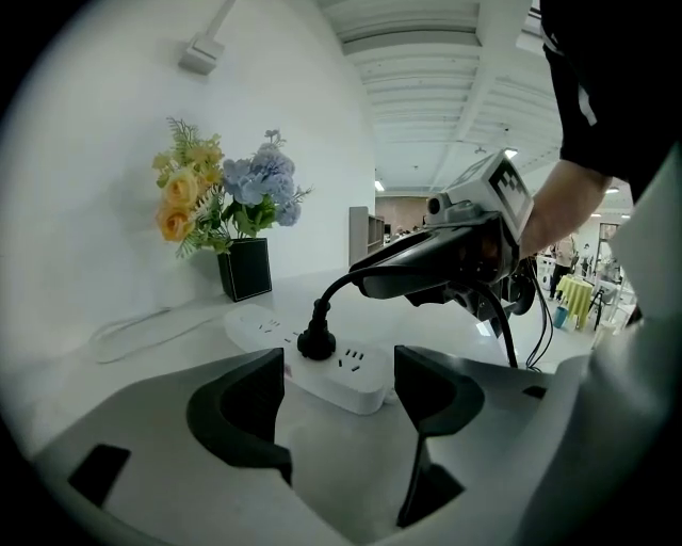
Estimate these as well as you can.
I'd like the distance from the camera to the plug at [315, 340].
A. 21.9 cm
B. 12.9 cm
B
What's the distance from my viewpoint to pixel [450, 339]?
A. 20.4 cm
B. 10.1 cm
A
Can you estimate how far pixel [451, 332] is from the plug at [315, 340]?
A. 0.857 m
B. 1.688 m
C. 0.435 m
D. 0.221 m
D
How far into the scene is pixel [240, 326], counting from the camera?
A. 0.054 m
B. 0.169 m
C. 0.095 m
B
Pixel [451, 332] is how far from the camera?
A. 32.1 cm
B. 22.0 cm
B
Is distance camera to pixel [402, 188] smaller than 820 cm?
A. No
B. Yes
B
